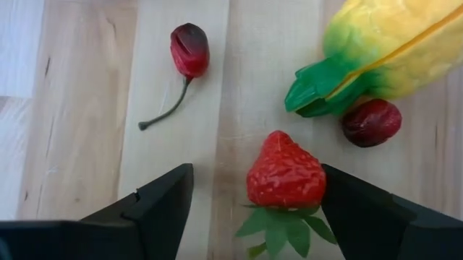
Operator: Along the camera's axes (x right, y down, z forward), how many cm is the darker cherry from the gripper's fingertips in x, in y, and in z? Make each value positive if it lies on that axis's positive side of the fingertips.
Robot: (4.9, -2.4, -1.0)
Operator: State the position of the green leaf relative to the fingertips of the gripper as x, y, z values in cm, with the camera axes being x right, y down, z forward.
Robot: (2.6, -3.9, -1.9)
